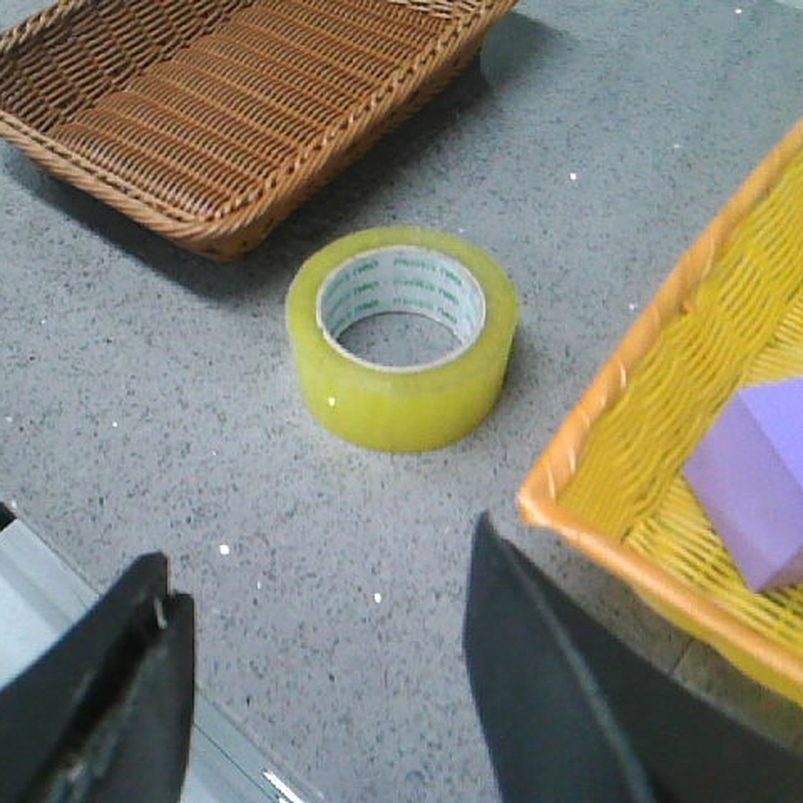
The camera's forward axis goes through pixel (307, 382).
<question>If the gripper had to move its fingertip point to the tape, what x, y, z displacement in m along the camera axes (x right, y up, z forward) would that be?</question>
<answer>(0.057, 0.090, 0.315)</answer>
